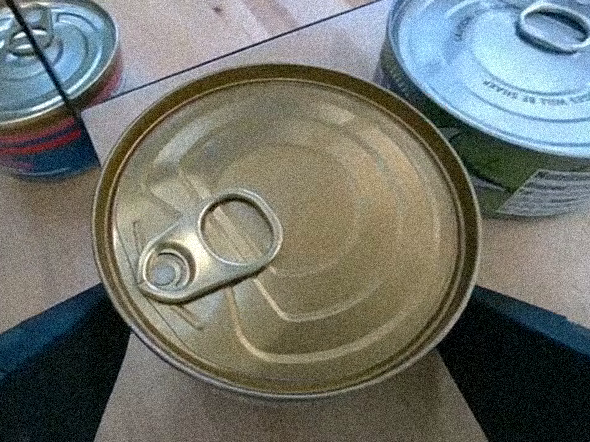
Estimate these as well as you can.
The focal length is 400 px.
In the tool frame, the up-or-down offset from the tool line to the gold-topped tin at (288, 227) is 2.4 centimetres up.
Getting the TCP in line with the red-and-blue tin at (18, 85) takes 10.2 centimetres left and 5.1 centimetres up.
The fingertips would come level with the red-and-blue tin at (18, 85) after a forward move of 7.2 centimetres.
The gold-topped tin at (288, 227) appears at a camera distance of 8.7 centimetres.
